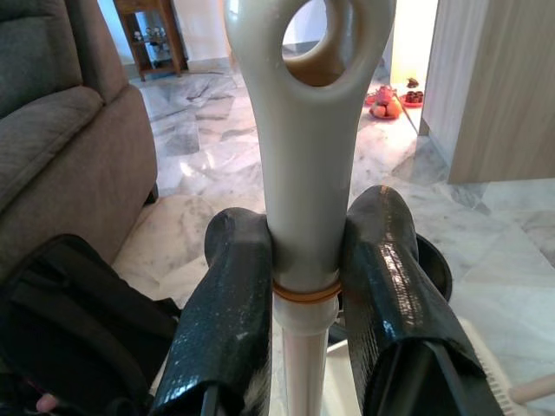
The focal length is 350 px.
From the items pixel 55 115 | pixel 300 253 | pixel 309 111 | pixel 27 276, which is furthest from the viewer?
pixel 55 115

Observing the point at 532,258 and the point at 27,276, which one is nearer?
the point at 27,276

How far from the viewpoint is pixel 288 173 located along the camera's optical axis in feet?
0.250

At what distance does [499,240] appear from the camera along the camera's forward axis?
1.057 meters

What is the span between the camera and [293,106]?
0.064 metres

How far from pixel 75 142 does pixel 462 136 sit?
1.156 metres

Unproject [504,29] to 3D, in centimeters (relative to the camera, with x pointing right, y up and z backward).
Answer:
(61.1, 48.3, -96.2)

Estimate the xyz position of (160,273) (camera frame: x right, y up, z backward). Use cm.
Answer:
(-37.6, -21.0, -111.4)

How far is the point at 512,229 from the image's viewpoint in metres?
1.085

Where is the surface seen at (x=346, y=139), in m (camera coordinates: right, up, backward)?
(0.014, 0.014, -0.075)

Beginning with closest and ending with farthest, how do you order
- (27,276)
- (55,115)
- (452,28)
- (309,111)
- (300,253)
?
(309,111), (300,253), (27,276), (55,115), (452,28)

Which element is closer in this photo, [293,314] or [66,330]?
[293,314]

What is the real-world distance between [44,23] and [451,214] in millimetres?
1279

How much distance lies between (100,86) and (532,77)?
126.3cm

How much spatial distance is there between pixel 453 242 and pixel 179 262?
33.81 inches

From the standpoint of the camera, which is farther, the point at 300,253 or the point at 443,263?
the point at 443,263

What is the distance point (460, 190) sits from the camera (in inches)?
49.60

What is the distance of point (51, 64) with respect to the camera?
0.899 m

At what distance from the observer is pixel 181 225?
4.231ft

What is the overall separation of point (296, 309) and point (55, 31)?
1085mm

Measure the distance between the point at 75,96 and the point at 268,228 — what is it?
1.025 m

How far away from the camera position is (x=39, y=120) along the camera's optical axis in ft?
2.703

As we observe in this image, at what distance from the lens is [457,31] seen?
1.149 m
